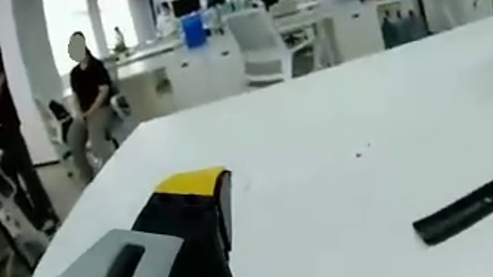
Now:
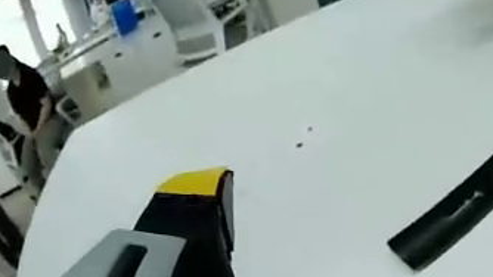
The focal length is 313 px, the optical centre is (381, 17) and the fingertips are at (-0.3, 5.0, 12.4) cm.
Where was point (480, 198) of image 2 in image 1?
[489, 202]
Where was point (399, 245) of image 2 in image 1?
[421, 227]
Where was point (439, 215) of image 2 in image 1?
[454, 210]
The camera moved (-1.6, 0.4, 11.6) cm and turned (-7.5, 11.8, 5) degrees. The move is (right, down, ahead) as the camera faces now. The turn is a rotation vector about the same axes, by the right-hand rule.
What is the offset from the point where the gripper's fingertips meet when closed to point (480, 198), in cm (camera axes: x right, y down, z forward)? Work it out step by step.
Same point in image 1: (489, 202)
Lens distortion: too large to triangulate
Depth by eye ≈ 23.6 cm
Right of the camera ≈ 8.8 cm
Down from the camera ≈ 16.1 cm
From the fingertips = (right, down, depth) - fingertips = (8.8, 16.1, 23.6) - (-0.3, 5.0, 12.4) = (9.1, 11.1, 11.2) cm
Would the fingertips close on that exact spot? no
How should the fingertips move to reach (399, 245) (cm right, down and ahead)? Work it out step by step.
Same point in image 1: (421, 227)
Lens distortion: significant, but it mostly cancels in the depth
Without the rotation = (421, 227) rotated by (7.5, -11.8, -5) degrees = (371, 169)
Disparity in y = 169 - 245 = -76 px
Pixels from centre = 169 - 17 = 152 px
Depth = (focal length * move down - pixels from centre * move ahead) / disparity = (313 * 0.4 - 152 * 11.6) / (-76) = (125.2 - 1763.2) / (-76) = -1638 / (-76) = 21.6 cm
Right of the camera ≈ 1.5 cm
Down from the camera ≈ 19.5 cm
From the fingertips = (right, down, depth) - fingertips = (1.5, 19.5, 21.6) - (-0.3, 5.0, 12.4) = (1.8, 14.5, 9.2) cm
Would the fingertips close on that exact spot? no
